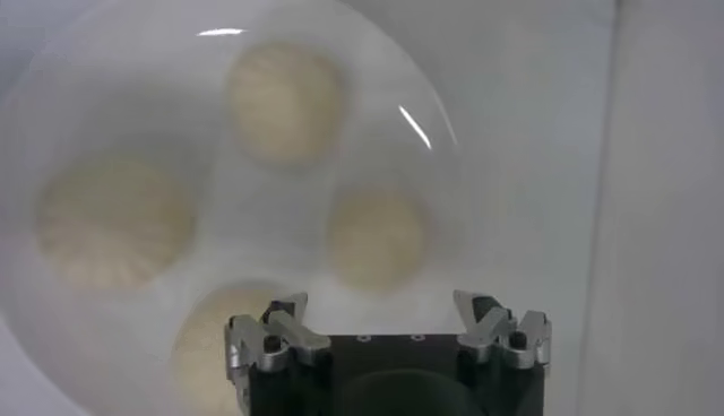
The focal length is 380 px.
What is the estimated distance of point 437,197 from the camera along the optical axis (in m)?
0.306

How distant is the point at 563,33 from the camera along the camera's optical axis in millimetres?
347

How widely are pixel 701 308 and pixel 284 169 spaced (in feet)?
1.180

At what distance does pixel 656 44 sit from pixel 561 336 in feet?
0.987

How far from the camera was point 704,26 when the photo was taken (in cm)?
33.0

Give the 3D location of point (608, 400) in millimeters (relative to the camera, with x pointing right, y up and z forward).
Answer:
(239, -186, 368)

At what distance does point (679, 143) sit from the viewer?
0.337m

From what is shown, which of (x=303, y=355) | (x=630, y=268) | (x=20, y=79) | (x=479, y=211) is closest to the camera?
(x=303, y=355)

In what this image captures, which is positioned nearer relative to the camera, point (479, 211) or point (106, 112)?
point (106, 112)

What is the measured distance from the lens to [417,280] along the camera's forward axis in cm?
30.3

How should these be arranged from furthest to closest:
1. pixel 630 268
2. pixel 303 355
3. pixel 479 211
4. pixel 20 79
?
1. pixel 630 268
2. pixel 479 211
3. pixel 20 79
4. pixel 303 355

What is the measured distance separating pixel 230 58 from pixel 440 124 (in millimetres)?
164

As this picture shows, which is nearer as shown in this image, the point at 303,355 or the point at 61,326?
the point at 303,355

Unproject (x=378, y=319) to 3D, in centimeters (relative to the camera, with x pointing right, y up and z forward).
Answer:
(1.0, -8.3, 29.3)

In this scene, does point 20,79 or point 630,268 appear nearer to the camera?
point 20,79

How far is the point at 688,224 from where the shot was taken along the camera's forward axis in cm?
32.5

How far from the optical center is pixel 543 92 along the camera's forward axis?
0.341 meters

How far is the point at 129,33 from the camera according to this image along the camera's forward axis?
9.01 inches

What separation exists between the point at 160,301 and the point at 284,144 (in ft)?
0.434

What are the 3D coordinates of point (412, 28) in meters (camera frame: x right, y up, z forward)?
(0.037, 0.145, 0.296)

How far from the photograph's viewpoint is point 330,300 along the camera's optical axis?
27.9cm

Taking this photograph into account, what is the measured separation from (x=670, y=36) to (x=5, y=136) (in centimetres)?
52.9

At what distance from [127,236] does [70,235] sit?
0.097 ft
